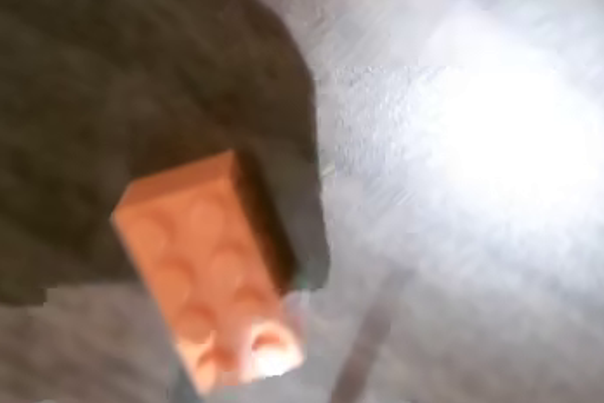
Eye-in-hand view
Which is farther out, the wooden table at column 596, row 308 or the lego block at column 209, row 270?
the wooden table

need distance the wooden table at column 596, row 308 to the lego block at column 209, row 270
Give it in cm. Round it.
7 centimetres

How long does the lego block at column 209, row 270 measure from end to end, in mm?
34 millimetres

